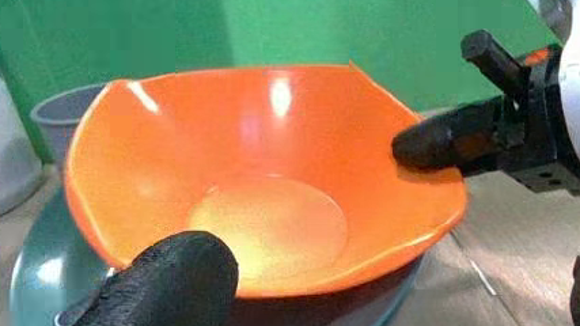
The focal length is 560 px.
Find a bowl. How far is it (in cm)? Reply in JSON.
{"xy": [269, 159], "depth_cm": 35.6}
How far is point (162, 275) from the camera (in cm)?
7.6
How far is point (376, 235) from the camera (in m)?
0.288
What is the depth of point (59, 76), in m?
0.467
